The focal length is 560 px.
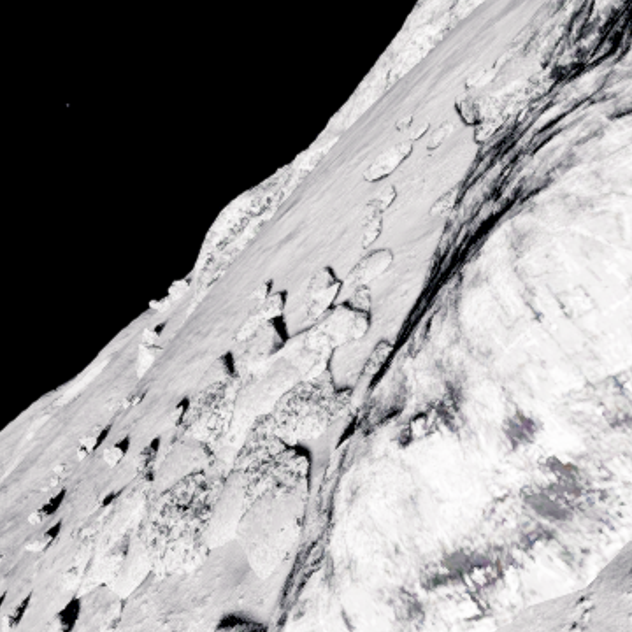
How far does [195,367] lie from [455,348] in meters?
9.92

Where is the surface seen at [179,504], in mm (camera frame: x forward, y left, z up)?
(9215, 2050, -2845)

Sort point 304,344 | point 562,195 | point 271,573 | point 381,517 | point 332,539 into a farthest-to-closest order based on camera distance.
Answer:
point 304,344
point 271,573
point 332,539
point 381,517
point 562,195

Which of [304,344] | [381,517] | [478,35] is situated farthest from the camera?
[478,35]

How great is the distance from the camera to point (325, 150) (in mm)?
20996

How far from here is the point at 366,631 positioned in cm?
532

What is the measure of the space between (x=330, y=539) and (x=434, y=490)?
1422 millimetres

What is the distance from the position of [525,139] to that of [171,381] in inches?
450

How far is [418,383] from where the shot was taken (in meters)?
5.68

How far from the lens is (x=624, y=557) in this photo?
14.4 feet

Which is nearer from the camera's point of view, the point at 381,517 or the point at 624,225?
the point at 624,225

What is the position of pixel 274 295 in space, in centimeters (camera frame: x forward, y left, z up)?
(1198, 83, 49)

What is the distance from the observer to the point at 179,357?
52.4 ft

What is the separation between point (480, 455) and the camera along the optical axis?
4.85 meters

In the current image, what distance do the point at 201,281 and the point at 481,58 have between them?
14428 millimetres

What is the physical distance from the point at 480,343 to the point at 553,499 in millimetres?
1397

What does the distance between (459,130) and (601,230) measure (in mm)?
7435

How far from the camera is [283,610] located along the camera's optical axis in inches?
254

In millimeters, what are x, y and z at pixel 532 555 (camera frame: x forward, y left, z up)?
(4711, -1799, -1942)

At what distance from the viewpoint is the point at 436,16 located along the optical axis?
58.3ft

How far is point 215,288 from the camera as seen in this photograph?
19539 millimetres
